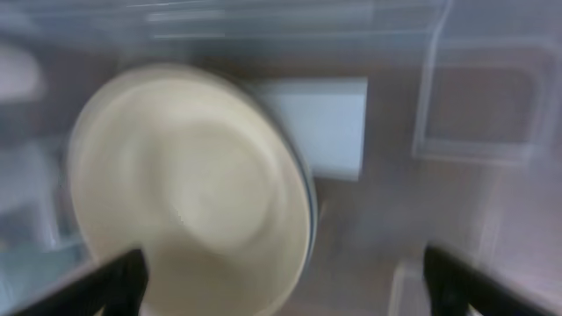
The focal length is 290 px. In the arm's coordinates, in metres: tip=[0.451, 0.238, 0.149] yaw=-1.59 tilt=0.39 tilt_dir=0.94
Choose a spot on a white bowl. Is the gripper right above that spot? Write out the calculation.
White bowl: at (188, 185)
Going straight down, the gripper lands at: (339, 163)
Gap right in the image ≈ -0.135 m
Gap up in the image ≈ -0.028 m
Image right, in the arm's axes = (cos(yaw), sin(yaw)) = (cos(-1.59), sin(-1.59)) = (-0.019, -1.000)
Image up, in the arm's axes = (-sin(yaw), cos(yaw)) = (1.000, -0.019)
Move = gap right × image right + gap up × image up = -0.135 × (-0.019, -1.000) + (-0.028) × (1.000, -0.019) = (-0.025, 0.136) m
New position = tip + move = (0.451, 0.238) + (-0.025, 0.136) = (0.426, 0.374) m
Distance to move = √((-0.025)² + 0.136²) = 0.138 m
Lined up (within 0.02 m)? 0.138 ≥ 0.02, so no
